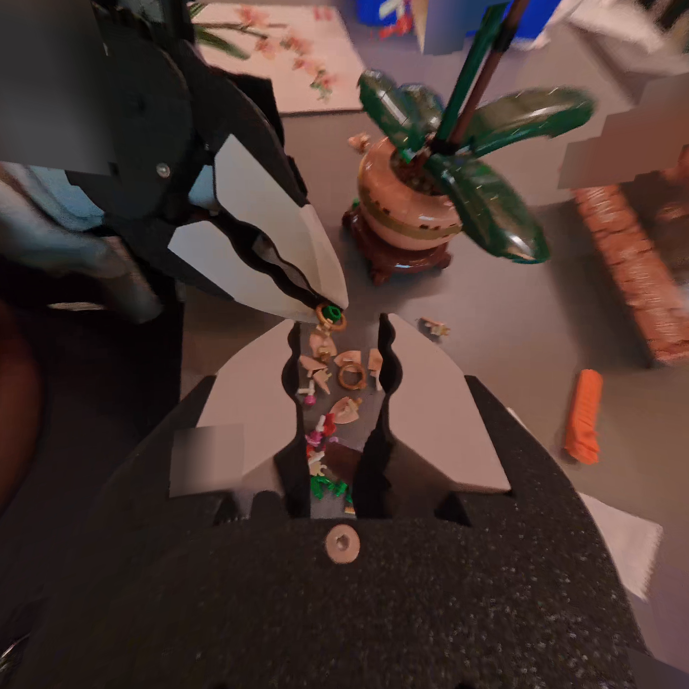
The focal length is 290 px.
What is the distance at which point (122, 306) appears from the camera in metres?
0.302

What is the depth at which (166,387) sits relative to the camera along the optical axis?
0.292 metres

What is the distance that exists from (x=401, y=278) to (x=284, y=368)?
17.0cm

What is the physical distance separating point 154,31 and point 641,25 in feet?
2.553

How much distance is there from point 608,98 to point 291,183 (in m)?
0.542

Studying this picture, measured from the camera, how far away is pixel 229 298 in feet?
0.500

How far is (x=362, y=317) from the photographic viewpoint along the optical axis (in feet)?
0.719

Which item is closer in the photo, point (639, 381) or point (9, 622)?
point (9, 622)

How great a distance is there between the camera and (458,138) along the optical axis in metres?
0.159

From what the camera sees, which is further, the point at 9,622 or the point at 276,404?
the point at 9,622

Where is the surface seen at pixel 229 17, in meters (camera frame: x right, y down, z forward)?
(-0.133, -0.377, 0.334)

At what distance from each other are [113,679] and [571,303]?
1.062 feet

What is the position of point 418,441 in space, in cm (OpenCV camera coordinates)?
(1.8, 2.4, 7.1)

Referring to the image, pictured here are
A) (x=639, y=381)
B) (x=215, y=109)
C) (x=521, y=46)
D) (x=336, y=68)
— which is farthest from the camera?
(x=521, y=46)

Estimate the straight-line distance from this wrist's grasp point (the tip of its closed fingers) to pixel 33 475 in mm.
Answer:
214

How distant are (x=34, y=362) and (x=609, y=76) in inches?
29.69

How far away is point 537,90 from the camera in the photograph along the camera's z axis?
0.568 feet

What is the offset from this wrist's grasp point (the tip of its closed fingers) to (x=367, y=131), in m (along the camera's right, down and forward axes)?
(0.025, -0.212, 0.159)

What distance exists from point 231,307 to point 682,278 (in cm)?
30.9

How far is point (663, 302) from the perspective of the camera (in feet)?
0.657

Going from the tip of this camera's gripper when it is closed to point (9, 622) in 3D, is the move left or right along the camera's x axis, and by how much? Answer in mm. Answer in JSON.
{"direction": "left", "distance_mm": 200}

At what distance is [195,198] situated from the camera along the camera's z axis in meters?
0.142

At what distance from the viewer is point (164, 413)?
0.907 ft

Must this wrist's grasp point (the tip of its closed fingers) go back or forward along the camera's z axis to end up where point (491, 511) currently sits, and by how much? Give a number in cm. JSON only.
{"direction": "back", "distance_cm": 8.5}

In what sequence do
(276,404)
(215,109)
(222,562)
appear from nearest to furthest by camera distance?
(222,562) → (276,404) → (215,109)

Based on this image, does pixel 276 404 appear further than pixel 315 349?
No

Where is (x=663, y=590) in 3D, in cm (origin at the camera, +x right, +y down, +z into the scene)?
(19.5, 15.0, 17.7)
